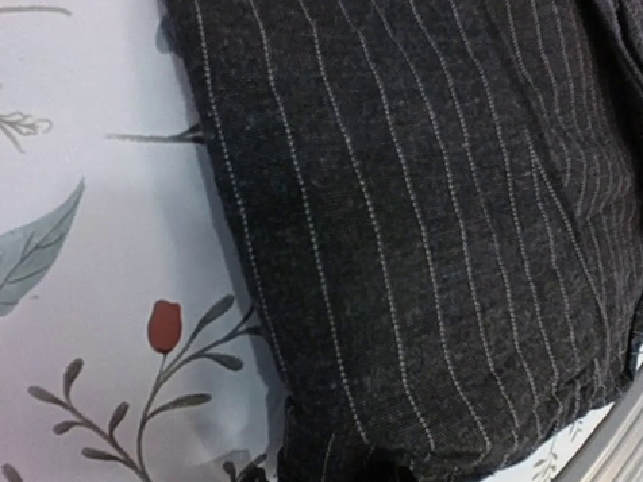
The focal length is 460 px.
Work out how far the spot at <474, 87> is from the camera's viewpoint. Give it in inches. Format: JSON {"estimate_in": 4.4}
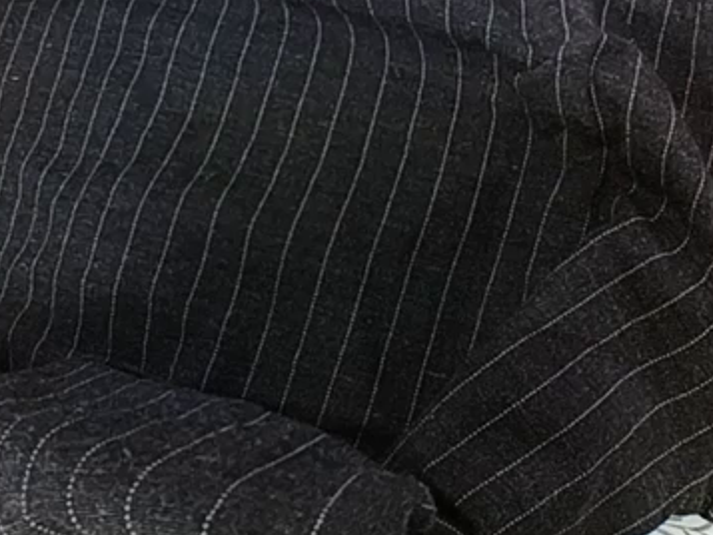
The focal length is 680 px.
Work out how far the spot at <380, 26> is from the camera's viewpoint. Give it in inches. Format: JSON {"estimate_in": 7.3}
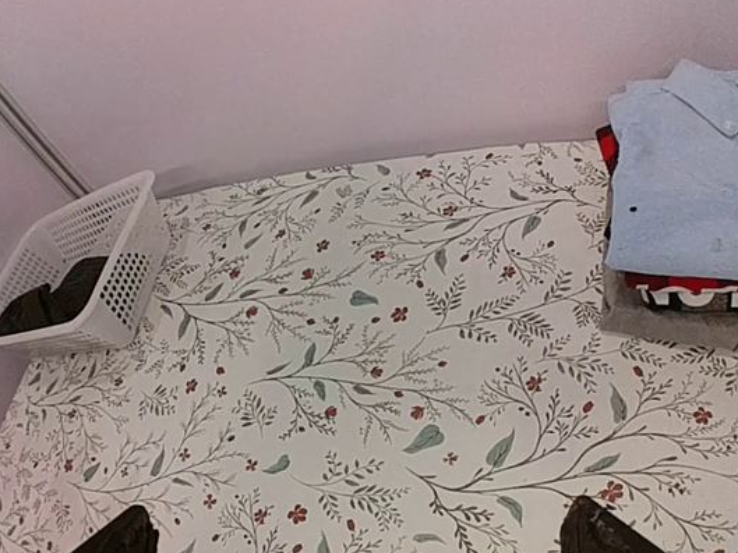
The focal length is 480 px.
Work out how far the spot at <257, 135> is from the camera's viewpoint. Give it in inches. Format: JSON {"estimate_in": 24.6}
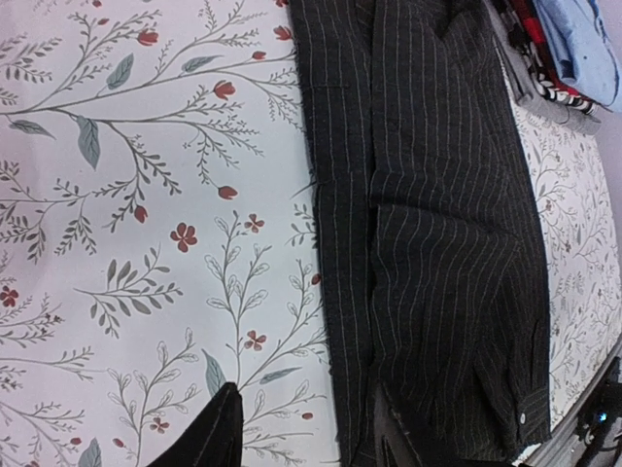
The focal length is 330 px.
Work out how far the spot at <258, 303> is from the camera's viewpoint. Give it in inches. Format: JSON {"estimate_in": 8.1}
